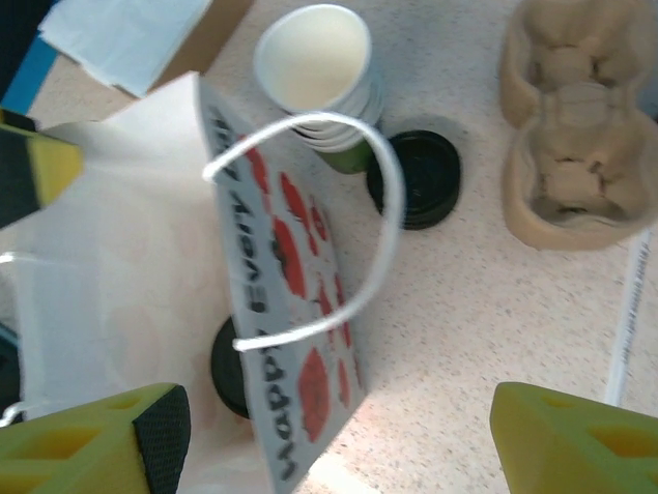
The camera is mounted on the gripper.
In the real scene, the cardboard cup carrier @ <578, 154> and the loose black lid @ <415, 177> are separated by 140 mm, point to point.
From where the picture was taken, the loose black lid @ <415, 177> is about 397 mm away.
The depth of point <372, 437> is 400 mm.
Point <106, 76> is farther from the camera than the printed wall @ <298, 310> by 261 mm.
The camera depth at point <437, 48> is 460 mm.
